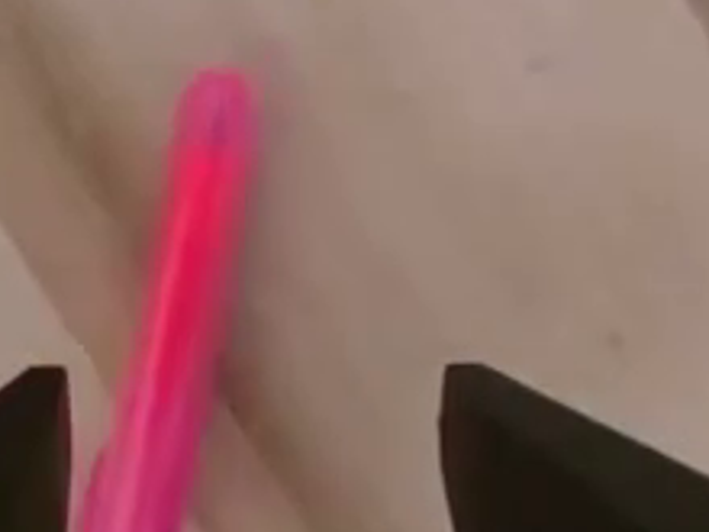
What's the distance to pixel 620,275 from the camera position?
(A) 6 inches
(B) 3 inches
(A)
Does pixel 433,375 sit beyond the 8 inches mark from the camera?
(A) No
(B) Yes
(A)
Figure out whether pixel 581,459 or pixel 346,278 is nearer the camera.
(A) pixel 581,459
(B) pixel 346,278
(A)
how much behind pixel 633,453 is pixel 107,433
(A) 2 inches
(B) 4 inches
(A)
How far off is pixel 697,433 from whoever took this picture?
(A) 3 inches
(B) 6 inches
(B)
